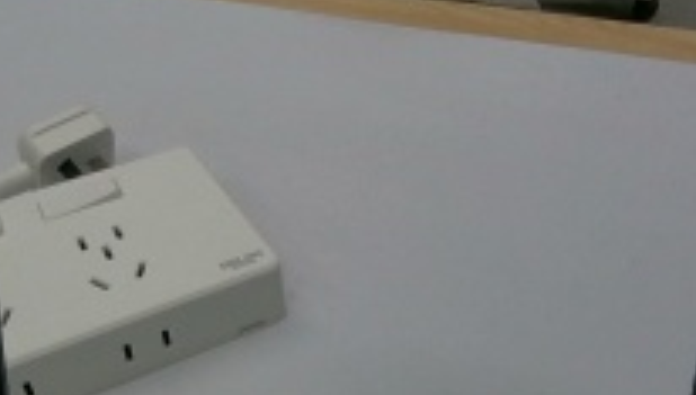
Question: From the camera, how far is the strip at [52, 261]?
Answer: Approx. 0.235 meters

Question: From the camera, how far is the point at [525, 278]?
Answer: Approx. 0.264 meters

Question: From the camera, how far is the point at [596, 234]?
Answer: Approx. 0.284 meters

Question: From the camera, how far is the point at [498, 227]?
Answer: Approx. 0.289 meters

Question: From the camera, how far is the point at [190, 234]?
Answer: Approx. 0.247 meters

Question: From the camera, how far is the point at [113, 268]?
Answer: Approx. 0.232 meters

